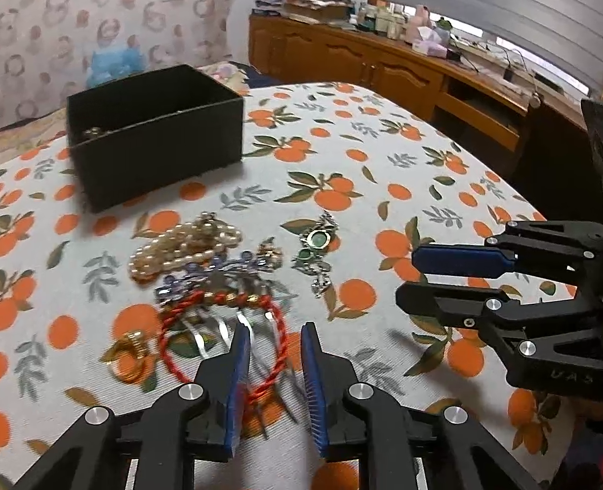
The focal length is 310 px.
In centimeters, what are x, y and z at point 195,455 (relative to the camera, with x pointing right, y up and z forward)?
(-2.5, -5.2, 6.1)

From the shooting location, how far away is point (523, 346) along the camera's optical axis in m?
0.089

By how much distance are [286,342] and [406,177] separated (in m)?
0.192

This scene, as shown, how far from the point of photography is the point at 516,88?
104.6 centimetres

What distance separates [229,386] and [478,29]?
1890mm

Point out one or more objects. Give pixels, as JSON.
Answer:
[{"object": "red cord bracelet", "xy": [221, 341]}, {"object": "gold ring", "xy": [130, 349]}, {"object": "pearl strand", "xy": [175, 250]}]

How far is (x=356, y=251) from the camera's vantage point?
19.5cm

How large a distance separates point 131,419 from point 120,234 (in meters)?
0.143

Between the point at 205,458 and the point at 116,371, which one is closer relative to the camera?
the point at 205,458

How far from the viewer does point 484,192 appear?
0.278 meters

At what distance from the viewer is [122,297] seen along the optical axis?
0.147 m

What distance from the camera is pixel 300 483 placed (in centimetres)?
10.0

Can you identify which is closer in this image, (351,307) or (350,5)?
(351,307)

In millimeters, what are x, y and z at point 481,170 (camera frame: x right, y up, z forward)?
(209, 87, 311)

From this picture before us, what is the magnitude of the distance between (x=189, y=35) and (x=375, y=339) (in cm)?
218.8

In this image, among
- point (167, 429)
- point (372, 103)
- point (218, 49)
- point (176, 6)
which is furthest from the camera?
point (218, 49)

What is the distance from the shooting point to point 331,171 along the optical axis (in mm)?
252

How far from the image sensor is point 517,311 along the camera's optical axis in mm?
104
